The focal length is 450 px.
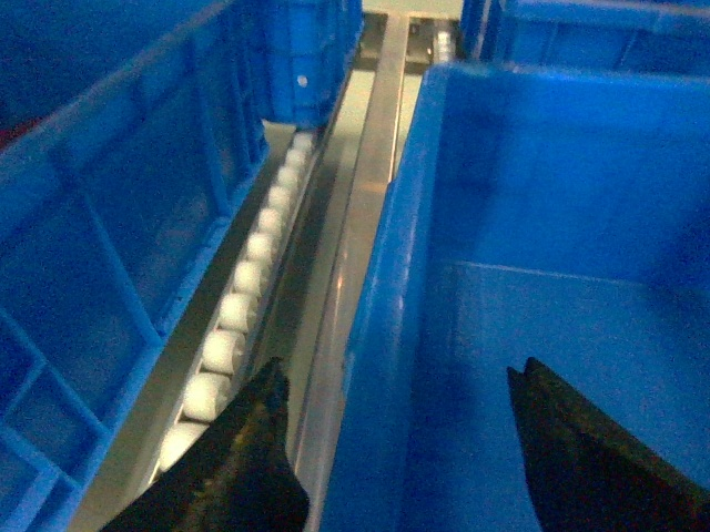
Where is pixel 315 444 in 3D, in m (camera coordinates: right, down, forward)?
(-0.031, 0.105, 0.278)

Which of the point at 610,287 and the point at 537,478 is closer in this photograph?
the point at 537,478

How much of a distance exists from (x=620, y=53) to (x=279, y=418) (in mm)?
433

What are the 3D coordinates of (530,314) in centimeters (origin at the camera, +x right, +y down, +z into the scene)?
(12.3, 2.8, 33.4)

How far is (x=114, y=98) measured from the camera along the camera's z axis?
8.95 inches

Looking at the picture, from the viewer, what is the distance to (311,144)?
0.534m

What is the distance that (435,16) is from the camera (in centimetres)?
86.2

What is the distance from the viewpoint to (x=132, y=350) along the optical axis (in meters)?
0.278

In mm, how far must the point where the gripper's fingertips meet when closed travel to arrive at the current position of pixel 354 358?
23

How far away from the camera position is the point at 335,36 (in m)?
0.524

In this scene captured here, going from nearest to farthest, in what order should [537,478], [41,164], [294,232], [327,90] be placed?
[537,478]
[41,164]
[294,232]
[327,90]

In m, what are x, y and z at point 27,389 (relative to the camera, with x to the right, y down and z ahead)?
(-0.147, 0.049, 0.193)

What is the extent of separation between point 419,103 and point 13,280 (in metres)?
0.203

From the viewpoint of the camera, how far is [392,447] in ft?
0.337

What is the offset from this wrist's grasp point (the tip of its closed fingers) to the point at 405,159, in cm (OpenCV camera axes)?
(0.9, -7.4, 9.6)

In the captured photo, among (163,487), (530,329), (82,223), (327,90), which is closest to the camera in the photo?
(163,487)

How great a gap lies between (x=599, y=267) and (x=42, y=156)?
35.9 centimetres

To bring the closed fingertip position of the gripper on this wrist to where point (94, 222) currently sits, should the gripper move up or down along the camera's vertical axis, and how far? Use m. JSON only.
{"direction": "up", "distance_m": 0.050}

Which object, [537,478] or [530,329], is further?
[530,329]

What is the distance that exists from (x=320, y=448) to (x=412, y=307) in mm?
171

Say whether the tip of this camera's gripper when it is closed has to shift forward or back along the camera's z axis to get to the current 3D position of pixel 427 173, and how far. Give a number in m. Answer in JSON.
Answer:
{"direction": "forward", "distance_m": 0.091}

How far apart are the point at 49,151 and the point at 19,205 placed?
0.088 ft

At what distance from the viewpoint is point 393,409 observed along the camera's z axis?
0.361ft

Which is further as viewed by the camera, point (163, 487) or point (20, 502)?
point (20, 502)

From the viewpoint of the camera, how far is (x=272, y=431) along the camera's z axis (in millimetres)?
89

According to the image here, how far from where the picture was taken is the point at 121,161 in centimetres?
24.1

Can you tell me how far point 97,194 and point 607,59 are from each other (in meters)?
0.409
